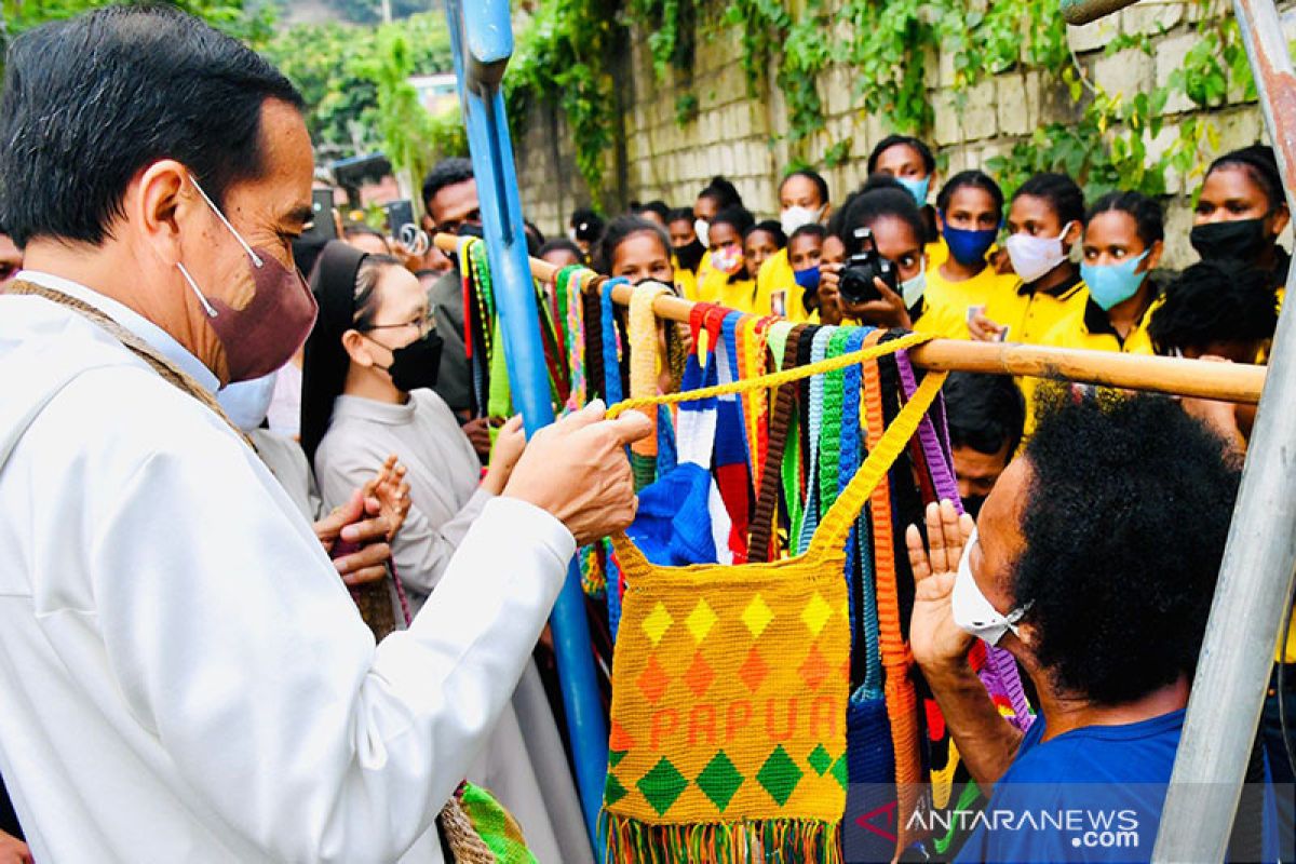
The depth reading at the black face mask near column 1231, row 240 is 2.70 m.
